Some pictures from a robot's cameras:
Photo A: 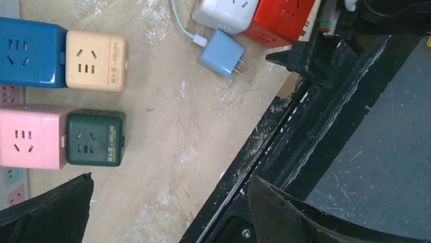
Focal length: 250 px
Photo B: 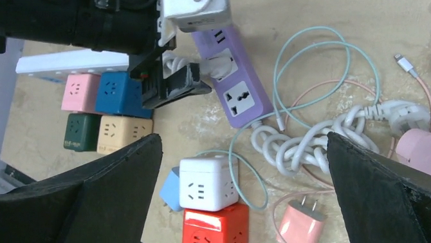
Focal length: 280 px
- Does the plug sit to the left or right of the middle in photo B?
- Right
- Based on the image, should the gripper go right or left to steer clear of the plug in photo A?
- Right
